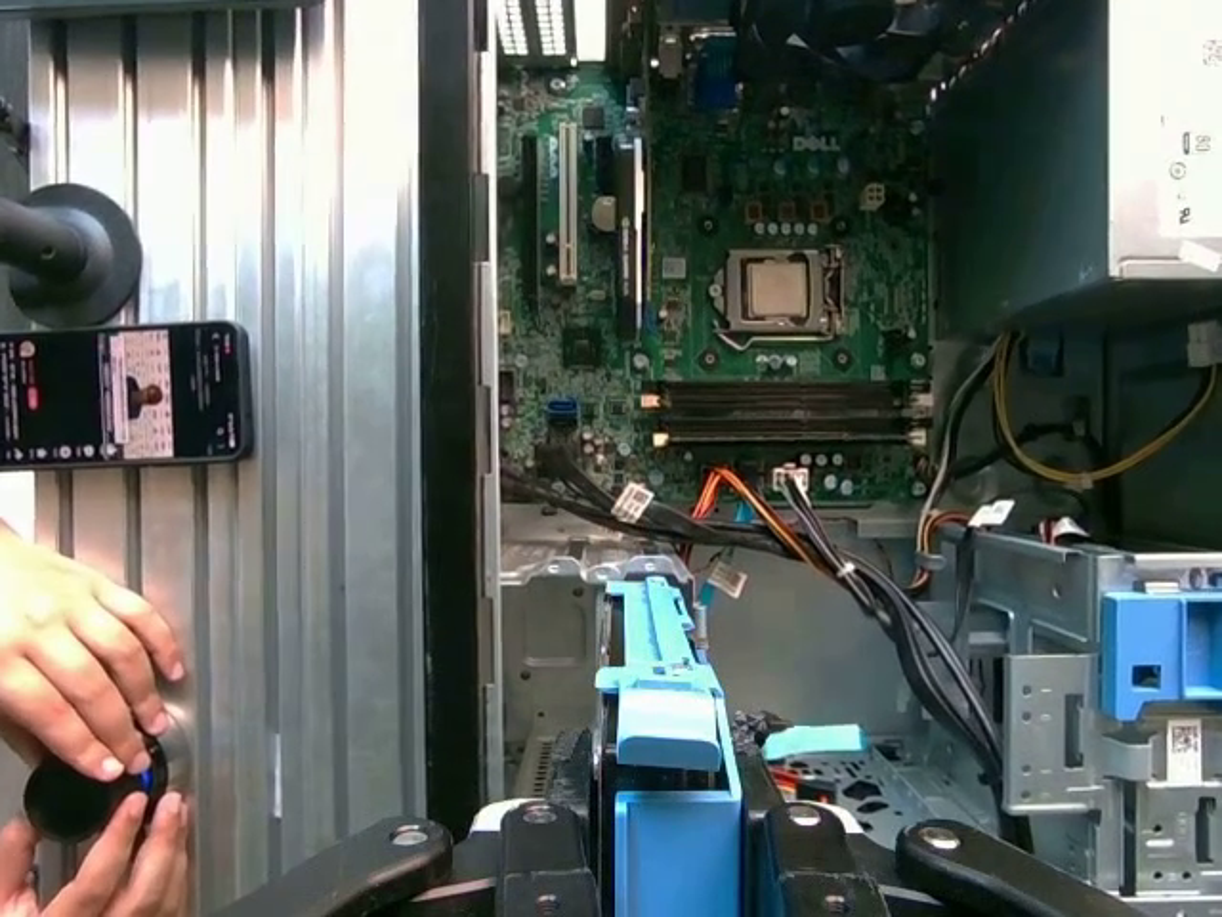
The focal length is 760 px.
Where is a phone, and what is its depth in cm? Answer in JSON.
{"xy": [125, 392], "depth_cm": 42.2}
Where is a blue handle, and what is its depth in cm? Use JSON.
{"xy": [659, 734], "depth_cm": 12.4}
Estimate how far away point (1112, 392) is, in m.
0.426
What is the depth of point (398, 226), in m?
0.433
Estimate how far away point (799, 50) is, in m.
0.349
